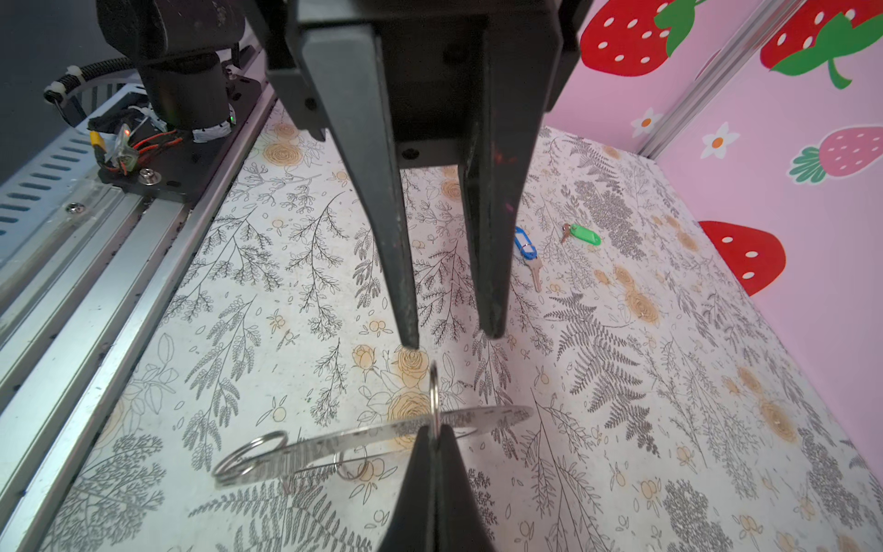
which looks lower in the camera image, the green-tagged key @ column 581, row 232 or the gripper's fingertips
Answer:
the gripper's fingertips
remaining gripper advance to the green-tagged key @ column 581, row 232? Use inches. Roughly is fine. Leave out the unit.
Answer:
13
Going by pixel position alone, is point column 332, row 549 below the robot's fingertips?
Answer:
yes
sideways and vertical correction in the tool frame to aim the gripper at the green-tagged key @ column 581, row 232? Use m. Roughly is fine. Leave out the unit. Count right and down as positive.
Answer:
[0.20, 0.06]
